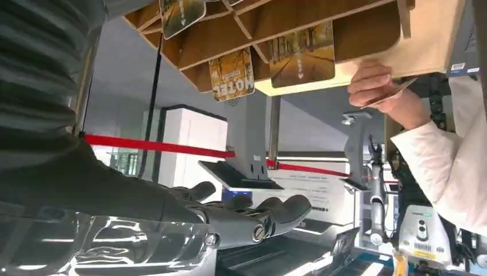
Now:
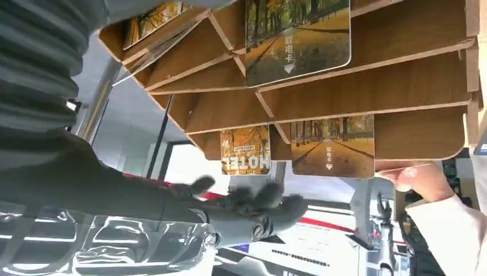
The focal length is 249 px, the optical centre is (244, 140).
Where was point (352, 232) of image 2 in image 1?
[347, 176]
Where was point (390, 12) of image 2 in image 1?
out of view
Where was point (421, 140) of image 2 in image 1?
[369, 40]
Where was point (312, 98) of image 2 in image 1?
[281, 15]
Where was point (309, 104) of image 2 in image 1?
[279, 22]
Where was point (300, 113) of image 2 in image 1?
[272, 30]
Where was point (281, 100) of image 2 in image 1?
[256, 20]
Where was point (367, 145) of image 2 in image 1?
[328, 52]
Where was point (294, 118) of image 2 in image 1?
[269, 36]
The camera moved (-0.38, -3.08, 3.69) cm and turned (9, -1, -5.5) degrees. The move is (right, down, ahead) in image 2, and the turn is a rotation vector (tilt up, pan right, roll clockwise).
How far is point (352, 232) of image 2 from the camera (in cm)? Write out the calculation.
Same point in image 1: (347, 176)
Lens distortion: small
Without the rotation = (347, 176) rotated by (-9, 1, 5.5) degrees = (350, 228)
Parallax in y = 228 - 232 = -4 px, too small to triangulate
Depth ~ 303.0 cm
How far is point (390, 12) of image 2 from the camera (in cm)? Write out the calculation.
Same point in image 1: out of view, so can't triangulate
Depth ~ 11.1 cm
